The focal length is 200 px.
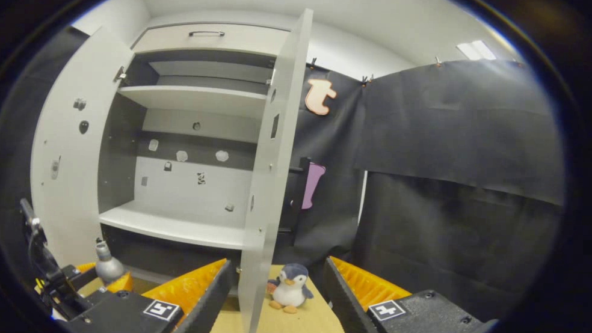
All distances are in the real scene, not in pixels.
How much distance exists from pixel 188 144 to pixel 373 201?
0.980m

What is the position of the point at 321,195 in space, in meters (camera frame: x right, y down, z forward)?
(0.148, 0.182, 1.077)

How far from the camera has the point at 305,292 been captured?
0.563 m

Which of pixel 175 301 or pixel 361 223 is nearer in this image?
pixel 175 301

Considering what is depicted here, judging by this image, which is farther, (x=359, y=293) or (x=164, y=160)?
(x=164, y=160)

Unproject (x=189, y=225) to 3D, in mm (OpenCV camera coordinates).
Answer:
(-328, 204, 503)

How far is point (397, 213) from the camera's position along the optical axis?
858 millimetres

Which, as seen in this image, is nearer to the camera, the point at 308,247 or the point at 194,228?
the point at 194,228

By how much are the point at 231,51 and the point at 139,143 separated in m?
0.504

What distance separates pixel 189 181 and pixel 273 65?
537 mm

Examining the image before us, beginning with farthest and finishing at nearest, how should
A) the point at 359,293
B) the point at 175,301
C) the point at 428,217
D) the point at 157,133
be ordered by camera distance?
the point at 428,217 > the point at 157,133 > the point at 359,293 > the point at 175,301

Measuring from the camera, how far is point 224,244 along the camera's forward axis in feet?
1.398

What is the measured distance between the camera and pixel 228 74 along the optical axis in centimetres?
59.6

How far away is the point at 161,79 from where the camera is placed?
54.9 cm

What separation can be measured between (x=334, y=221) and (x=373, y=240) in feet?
0.902

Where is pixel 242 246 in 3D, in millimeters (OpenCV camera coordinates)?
(-137, 235, 443)

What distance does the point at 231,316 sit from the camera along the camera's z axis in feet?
1.421

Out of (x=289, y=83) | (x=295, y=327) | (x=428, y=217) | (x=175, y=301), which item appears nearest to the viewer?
(x=175, y=301)

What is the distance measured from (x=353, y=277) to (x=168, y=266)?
703 mm

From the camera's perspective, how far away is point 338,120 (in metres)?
1.097

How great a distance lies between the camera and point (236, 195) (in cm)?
67.4

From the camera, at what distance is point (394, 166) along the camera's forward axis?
0.889m

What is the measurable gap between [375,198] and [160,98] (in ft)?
3.663
